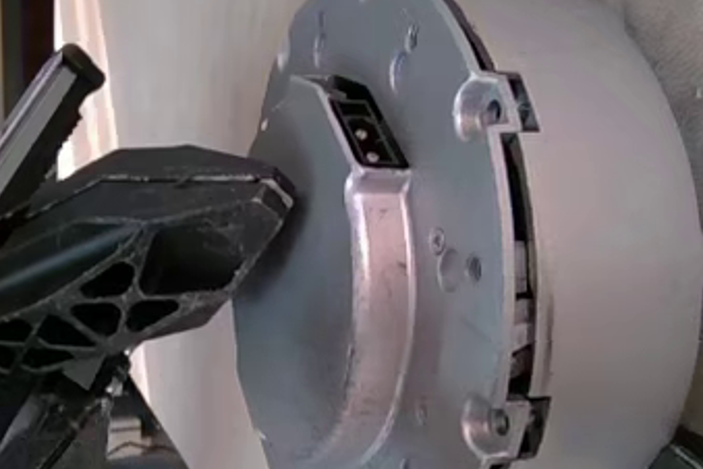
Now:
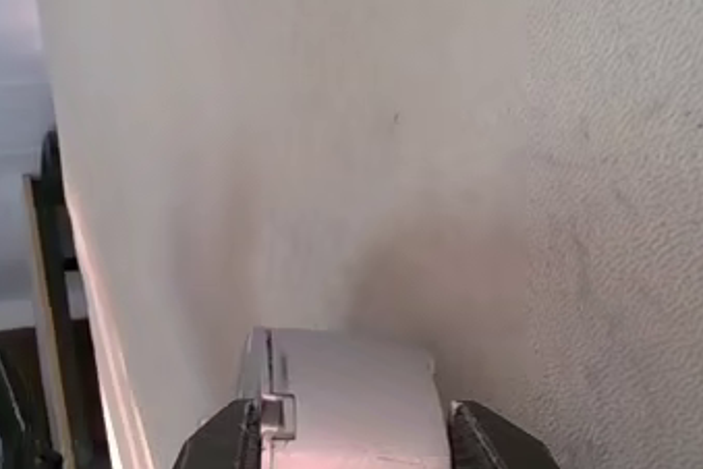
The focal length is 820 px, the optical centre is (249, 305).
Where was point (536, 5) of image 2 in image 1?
out of view
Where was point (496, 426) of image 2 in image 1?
on the gripper
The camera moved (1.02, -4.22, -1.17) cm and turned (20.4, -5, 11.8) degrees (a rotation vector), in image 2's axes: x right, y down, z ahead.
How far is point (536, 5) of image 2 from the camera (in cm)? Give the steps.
Same point in image 1: out of view, so can't triangulate
Depth by eye ~ 11.3 cm
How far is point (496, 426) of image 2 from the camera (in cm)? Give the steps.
Same point in image 1: it moves with the camera, so can't triangulate
Depth by eye ~ 9.1 cm
